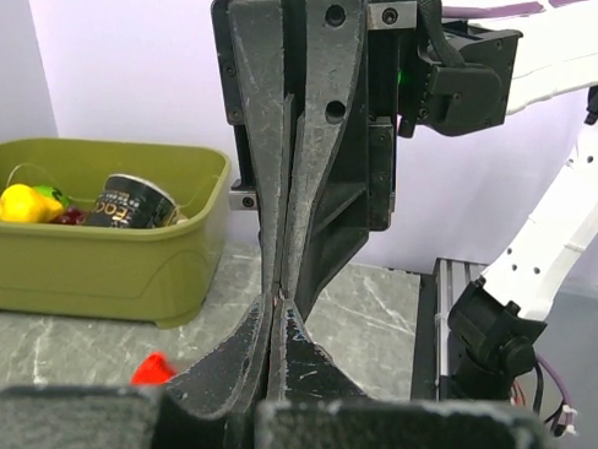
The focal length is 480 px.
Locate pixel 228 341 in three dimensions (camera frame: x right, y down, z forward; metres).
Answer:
(-0.016, 0.026, 0.105)

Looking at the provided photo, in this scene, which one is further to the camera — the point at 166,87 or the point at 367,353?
the point at 166,87

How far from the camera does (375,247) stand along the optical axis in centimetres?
84.3

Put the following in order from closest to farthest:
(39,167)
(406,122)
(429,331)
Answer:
(406,122)
(429,331)
(39,167)

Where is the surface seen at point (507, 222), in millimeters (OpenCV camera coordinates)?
(336, -2, 773)

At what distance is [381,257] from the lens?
851 mm

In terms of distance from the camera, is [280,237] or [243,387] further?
[280,237]

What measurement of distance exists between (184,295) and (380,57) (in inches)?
19.27

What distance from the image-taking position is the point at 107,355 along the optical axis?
1.970 ft

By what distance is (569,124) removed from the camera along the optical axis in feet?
2.245

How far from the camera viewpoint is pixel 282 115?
0.582 ft

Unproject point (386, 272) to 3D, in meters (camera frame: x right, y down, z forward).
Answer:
(0.145, 0.080, 0.791)

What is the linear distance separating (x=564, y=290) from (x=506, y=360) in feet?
1.169

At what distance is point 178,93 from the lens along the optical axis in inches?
31.53

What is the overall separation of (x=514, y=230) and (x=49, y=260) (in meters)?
0.683

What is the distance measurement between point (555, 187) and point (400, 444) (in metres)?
0.488

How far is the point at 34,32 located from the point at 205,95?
1.001ft

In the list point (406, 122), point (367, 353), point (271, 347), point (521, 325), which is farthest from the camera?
point (367, 353)

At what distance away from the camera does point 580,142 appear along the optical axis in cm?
43.4

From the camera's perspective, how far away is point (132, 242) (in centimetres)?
55.0

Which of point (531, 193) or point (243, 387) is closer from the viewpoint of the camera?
point (243, 387)

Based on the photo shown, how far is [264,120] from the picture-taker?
179 mm

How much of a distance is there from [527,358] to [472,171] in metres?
0.342
